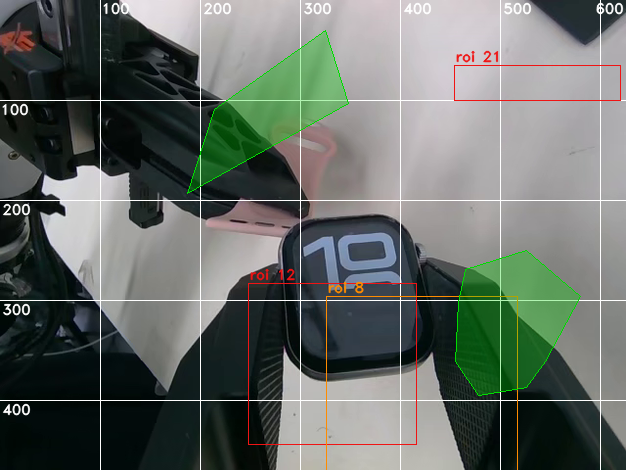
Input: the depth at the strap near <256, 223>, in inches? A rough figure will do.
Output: ~5 in
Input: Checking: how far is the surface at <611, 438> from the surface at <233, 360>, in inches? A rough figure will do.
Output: ~2 in
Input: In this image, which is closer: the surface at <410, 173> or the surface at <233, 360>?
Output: the surface at <233, 360>
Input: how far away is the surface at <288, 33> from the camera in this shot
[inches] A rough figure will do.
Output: ~9 in
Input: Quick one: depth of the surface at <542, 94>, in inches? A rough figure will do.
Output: ~5 in
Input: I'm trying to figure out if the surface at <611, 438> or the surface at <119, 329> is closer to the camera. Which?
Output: the surface at <611, 438>
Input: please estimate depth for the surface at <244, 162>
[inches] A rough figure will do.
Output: ~5 in
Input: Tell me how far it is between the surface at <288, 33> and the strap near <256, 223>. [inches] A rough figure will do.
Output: ~6 in
